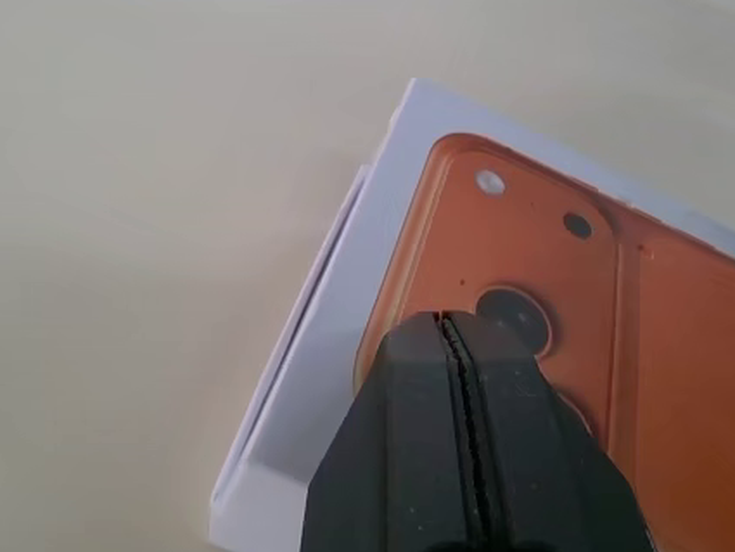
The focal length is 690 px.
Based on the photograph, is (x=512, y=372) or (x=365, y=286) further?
(x=365, y=286)

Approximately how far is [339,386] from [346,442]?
0.101 feet

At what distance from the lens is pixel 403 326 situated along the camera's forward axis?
0.290 ft

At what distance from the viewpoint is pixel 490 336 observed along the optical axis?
0.272ft

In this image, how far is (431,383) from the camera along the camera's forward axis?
7.2 cm

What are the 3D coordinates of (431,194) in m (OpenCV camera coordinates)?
(0.012, -0.015, 0.130)

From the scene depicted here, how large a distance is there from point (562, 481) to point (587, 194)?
8.3cm

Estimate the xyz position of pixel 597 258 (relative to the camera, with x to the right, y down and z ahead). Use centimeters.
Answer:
(4.5, -0.3, 13.1)

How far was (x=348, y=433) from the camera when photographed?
71 mm

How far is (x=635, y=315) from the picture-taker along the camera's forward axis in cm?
12.7

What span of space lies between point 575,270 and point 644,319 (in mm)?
16

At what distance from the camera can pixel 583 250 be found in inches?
5.17

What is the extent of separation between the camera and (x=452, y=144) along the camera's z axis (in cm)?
13.8

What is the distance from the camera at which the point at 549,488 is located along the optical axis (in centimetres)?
6.2

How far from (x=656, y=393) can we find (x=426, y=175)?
0.057 m

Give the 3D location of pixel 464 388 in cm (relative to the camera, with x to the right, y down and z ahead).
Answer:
(1.0, 1.2, 7.2)

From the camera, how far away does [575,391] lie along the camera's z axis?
0.372ft

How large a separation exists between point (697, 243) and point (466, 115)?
5.4 centimetres
